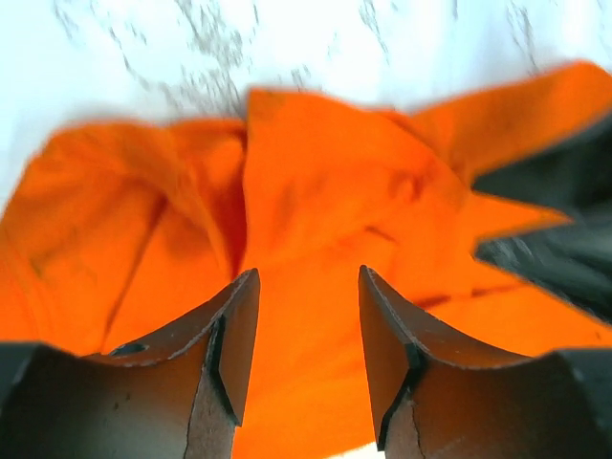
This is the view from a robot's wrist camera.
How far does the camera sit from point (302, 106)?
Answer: ~211 mm
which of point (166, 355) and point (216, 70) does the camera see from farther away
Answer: point (216, 70)
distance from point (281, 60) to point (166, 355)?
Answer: ~191 mm
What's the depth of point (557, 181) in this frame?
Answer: ~237 mm
